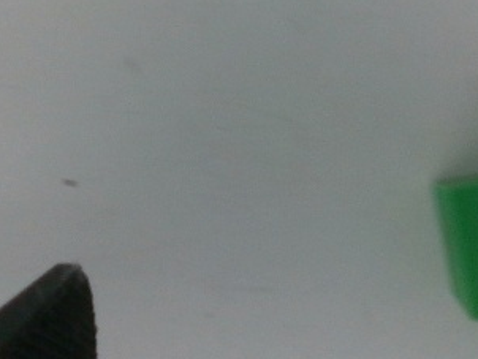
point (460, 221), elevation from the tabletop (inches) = 1.9
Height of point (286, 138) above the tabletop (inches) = 0.0
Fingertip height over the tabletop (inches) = 7.8
